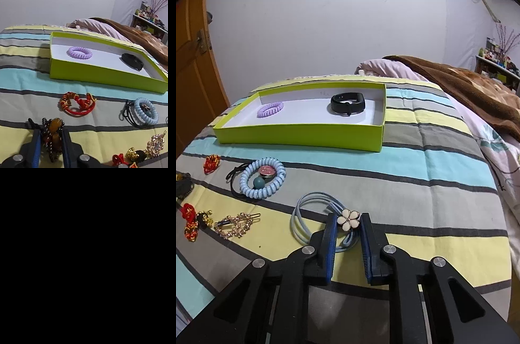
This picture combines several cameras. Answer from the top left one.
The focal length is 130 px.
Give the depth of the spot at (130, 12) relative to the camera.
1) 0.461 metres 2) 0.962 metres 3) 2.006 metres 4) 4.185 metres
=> 3
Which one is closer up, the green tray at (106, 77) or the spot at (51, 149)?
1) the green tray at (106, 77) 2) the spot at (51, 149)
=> 2
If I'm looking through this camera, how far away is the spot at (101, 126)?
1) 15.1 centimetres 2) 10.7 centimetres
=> 1
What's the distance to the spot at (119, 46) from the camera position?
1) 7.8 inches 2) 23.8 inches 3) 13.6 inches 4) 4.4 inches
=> 3
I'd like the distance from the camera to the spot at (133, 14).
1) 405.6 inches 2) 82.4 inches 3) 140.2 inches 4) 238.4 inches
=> 2
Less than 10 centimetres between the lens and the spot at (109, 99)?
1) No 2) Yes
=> 1
